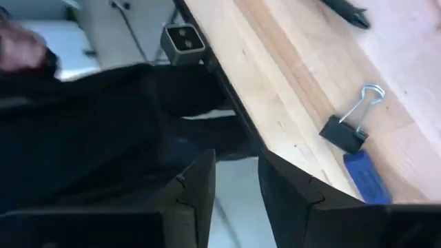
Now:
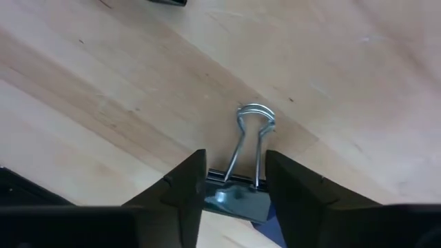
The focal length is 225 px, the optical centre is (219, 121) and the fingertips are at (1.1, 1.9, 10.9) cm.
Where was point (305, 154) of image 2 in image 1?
[399, 131]
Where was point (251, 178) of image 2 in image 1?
[354, 127]
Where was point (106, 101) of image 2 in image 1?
[301, 64]
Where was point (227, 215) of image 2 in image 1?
[334, 144]
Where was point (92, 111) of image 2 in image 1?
[291, 67]
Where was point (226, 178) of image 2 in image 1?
[339, 122]
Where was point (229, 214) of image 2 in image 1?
[336, 144]
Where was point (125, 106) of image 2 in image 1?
[309, 69]
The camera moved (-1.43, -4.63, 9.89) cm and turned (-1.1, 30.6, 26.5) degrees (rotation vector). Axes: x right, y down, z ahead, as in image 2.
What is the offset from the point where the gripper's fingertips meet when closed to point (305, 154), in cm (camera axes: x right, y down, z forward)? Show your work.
Match in image 1: (399, 131)
Lens distortion: small
Corrected for the turn = (399, 131) rotated by (1.1, -30.6, -26.5) degrees = (243, 85)
Parallax in y = 85 - 154 = -69 px
Pixels from centre = 85 - 121 = -36 px
Depth = (focal length * move down - pixels from centre * move ahead) / parallax = (225 * (-4.63) - (-36) * 9.89) / (-69) = (-1041.75 - (-356.04)) / (-69) = -685.71 / (-69) = 9.9 cm
Right of the camera = (x - centre x) * depth / focal length = (305 - 219) * 9.9 / 225 = 3.8 cm
Down from the camera = (y - centre y) * depth / focal length = (154 - 121) * 9.9 / 225 = 1.5 cm
From the fingertips = (right, down, depth) - fingertips = (3.8, 1.5, 9.9) - (1.1, 1.9, 10.9) = (2.7, -0.4, -1.0) cm
If I closed now, would that point be between the fingertips? maybe
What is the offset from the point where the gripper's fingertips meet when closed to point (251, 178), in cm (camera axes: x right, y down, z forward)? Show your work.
Match in image 1: (354, 127)
Lens distortion: small
Corrected for the turn = (354, 127) rotated by (1.1, -30.6, -26.5) degrees = (214, 95)
Parallax in y = 95 - 178 = -83 px
Pixels from centre = 95 - 121 = -26 px
Depth = (focal length * move down - pixels from centre * move ahead) / parallax = (225 * (-4.63) - (-26) * 9.89) / (-83) = (-1041.75 - (-257.14)) / (-83) = -784.61 / (-83) = 9.5 cm
Right of the camera = (x - centre x) * depth / focal length = (251 - 219) * 9.5 / 225 = 1.4 cm
Down from the camera = (y - centre y) * depth / focal length = (178 - 121) * 9.5 / 225 = 2.4 cm
From the fingertips = (right, down, depth) - fingertips = (1.4, 2.4, 9.5) - (1.1, 1.9, 10.9) = (0.3, 0.5, -1.4) cm
If I closed now, would that point be between the fingertips? yes
